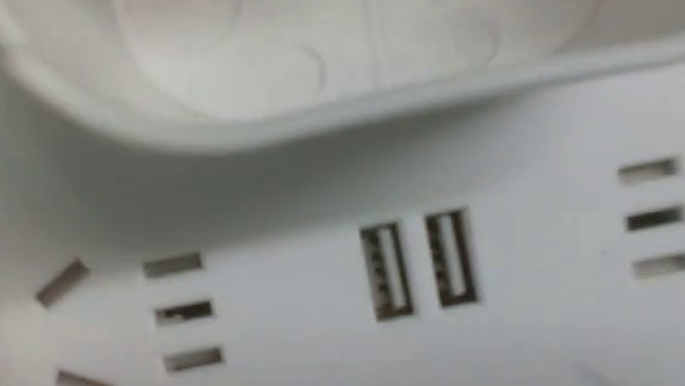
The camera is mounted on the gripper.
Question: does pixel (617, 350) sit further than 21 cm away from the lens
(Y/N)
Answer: N.

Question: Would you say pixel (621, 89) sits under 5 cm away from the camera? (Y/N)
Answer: N.

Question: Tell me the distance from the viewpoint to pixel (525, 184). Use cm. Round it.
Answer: 13 cm.

